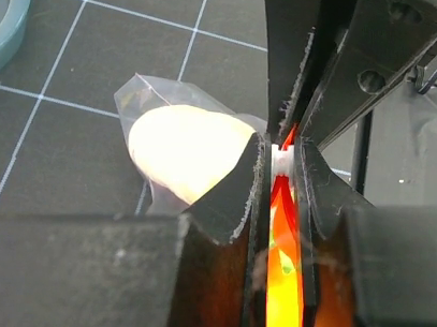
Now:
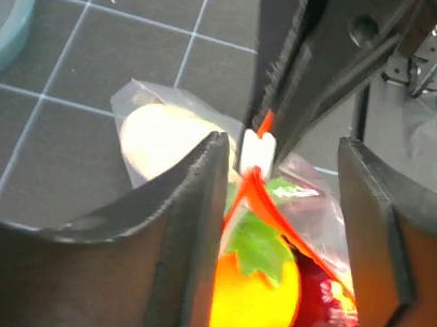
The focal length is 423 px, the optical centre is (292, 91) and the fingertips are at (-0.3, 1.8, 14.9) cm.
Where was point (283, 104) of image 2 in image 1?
[301, 137]
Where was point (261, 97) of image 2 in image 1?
[277, 125]
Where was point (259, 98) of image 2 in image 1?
[275, 123]
